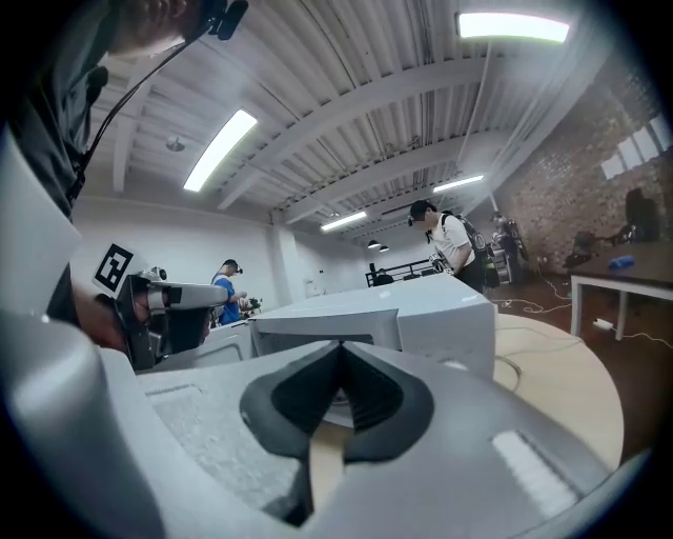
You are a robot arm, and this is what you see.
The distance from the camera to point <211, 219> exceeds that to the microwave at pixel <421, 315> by 212 cm.
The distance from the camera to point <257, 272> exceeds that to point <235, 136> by 203 cm.
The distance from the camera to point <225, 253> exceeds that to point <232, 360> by 217 cm.
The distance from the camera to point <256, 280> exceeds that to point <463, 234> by 185 cm.
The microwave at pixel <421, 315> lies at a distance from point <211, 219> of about 326 cm.
